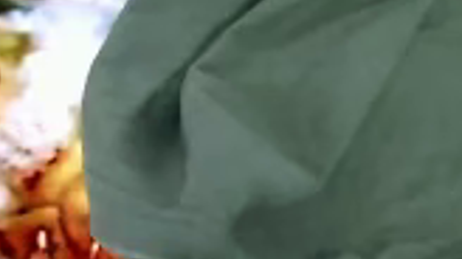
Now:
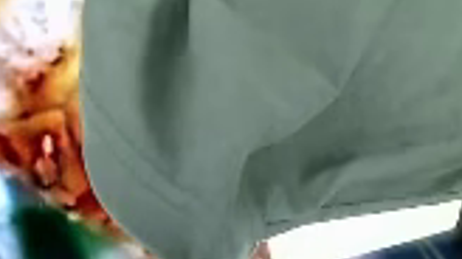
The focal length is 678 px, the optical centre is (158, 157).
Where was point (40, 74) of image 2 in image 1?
[37, 173]
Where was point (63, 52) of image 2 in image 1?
[59, 152]
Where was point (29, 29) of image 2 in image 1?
[28, 131]
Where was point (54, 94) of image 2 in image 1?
[50, 192]
